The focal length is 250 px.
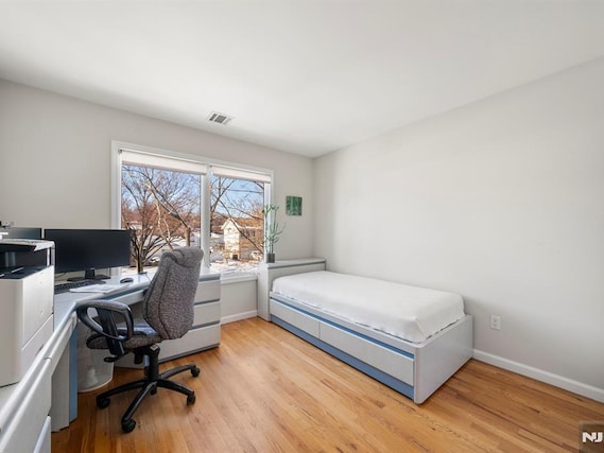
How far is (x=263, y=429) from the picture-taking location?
1.60m

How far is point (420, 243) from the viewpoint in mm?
2856

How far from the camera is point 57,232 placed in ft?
6.87

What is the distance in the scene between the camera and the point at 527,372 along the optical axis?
2105 millimetres

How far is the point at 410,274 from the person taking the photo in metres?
2.95

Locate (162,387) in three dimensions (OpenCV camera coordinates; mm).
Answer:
(-1070, 1247, 1950)

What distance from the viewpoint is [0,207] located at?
84.4 inches

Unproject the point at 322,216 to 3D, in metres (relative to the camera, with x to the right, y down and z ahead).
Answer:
(0.35, -0.16, 4.22)

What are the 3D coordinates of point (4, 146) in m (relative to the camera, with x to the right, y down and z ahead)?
(-2.50, -0.67, 2.15)

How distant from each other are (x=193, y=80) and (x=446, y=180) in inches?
104

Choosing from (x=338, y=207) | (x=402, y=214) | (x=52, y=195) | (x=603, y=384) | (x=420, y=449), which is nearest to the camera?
(x=420, y=449)

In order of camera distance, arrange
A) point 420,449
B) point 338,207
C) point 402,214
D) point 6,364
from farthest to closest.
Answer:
point 338,207 → point 402,214 → point 420,449 → point 6,364

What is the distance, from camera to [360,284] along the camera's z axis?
2.92 metres

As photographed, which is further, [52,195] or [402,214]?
[402,214]

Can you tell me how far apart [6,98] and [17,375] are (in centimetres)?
261

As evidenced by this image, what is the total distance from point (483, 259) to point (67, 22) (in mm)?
3678

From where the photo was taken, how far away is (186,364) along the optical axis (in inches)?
92.5

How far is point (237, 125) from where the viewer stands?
10.2 ft

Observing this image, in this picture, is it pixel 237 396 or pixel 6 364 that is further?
pixel 237 396

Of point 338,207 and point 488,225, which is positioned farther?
point 338,207

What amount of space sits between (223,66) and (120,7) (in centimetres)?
67

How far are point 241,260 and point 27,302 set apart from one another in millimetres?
2817

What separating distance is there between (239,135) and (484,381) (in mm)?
3729
